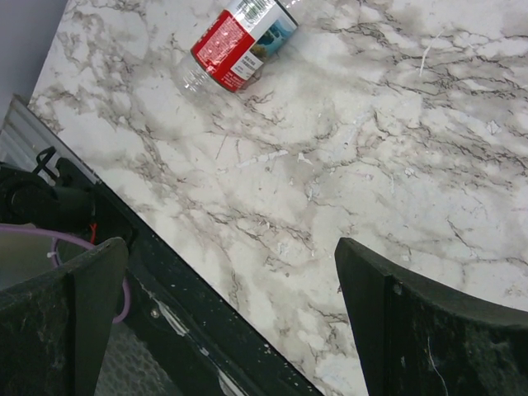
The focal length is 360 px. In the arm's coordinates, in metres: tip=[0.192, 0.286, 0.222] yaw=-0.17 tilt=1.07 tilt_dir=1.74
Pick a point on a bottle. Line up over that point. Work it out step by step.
Bottle: pixel (256, 25)
Spot straight below the gripper: (354, 237)
Offset right in the picture ≈ -0.065 m
Offset up in the picture ≈ 0.193 m
Picture right, in the arm's axes = (cos(yaw), sin(yaw)) = (cos(-0.17), sin(-0.17)) = (0.986, -0.169)
Picture up, in the arm's axes = (-sin(yaw), cos(yaw)) = (0.169, 0.986)
Move = offset right * picture right + offset up * picture up = -0.065 * (0.986, -0.169) + 0.193 * (0.169, 0.986) = (-0.031, 0.201) m
Target = tip + move = (0.192, 0.286) + (-0.031, 0.201) = (0.161, 0.487) m
Length of the move = sqrt((-0.031)^2 + 0.201^2) = 0.203 m
Lined up before moving (within 0.02 m)? 0.203 >= 0.02, so no
